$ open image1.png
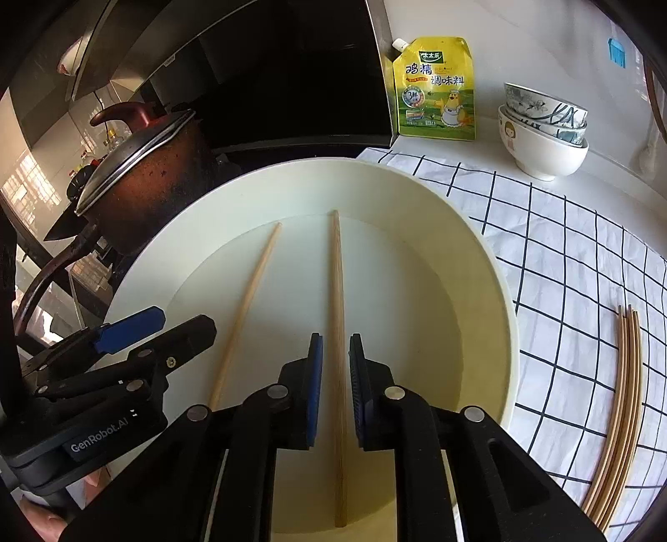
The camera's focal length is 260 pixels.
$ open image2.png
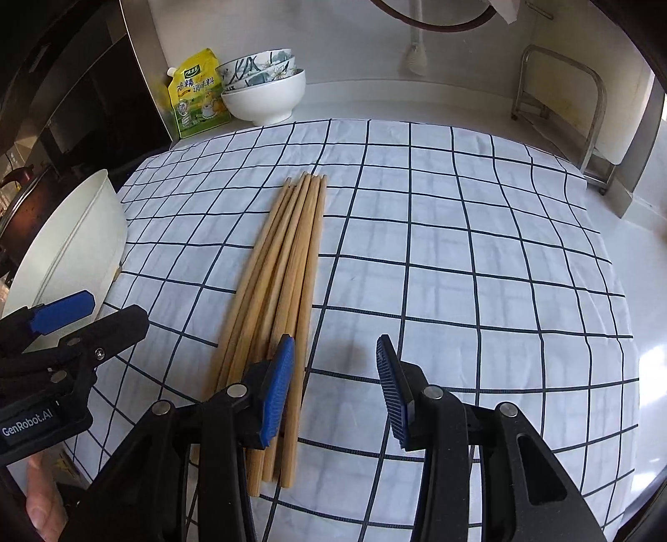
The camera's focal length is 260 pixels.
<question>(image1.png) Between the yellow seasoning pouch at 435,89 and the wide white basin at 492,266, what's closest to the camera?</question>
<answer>the wide white basin</answer>
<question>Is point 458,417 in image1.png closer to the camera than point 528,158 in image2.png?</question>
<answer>yes</answer>
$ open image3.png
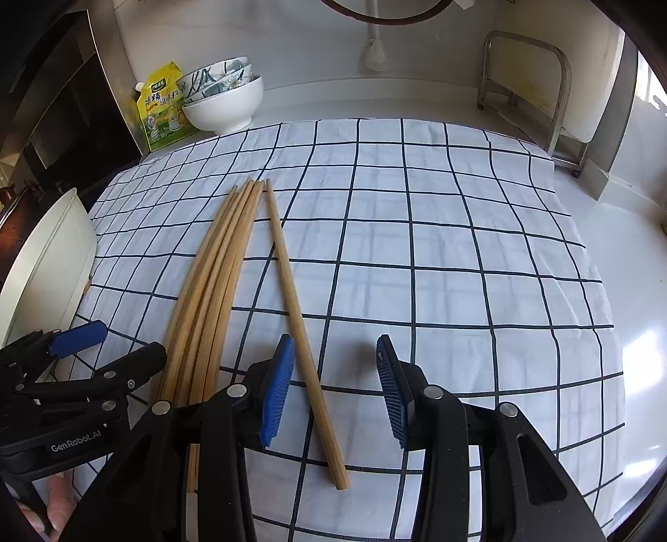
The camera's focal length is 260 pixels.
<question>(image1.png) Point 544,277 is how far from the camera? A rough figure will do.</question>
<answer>~172 millimeters</answer>
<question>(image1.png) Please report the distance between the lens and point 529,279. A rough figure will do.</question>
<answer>~175 millimeters</answer>
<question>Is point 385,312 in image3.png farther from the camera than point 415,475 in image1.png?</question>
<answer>yes</answer>
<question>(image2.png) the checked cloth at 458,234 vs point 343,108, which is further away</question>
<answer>point 343,108</answer>
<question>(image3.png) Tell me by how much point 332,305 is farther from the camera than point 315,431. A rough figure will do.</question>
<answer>~37 millimeters</answer>
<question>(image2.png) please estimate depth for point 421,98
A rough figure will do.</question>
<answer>~341 millimeters</answer>
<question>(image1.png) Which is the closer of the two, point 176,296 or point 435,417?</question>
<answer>point 435,417</answer>
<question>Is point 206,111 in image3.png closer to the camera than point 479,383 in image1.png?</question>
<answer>no</answer>
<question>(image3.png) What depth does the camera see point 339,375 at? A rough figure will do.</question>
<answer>~123 millimeters</answer>
